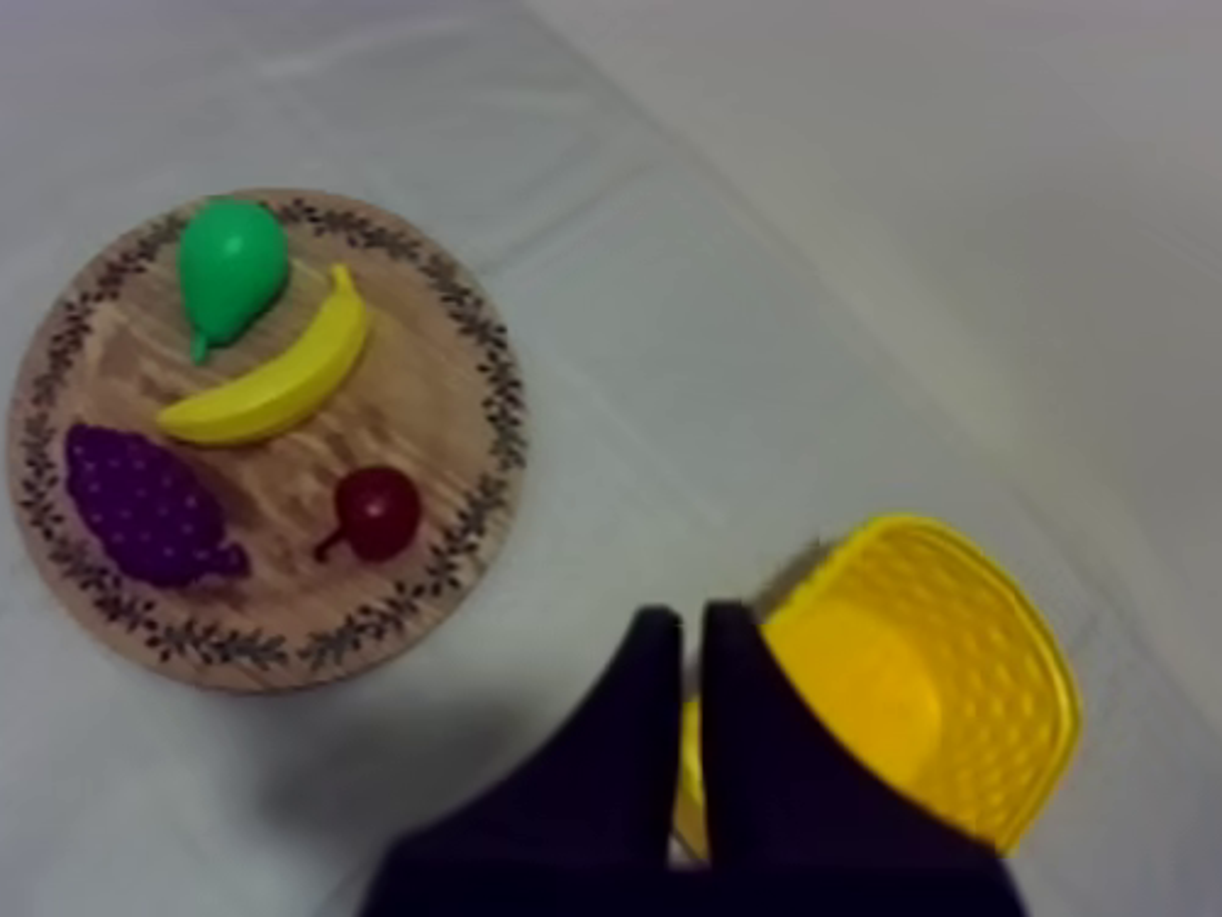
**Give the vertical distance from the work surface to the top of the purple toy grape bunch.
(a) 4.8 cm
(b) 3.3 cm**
(a) 4.8 cm

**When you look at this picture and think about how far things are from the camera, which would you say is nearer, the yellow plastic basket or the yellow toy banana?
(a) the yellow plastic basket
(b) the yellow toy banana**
(b) the yellow toy banana

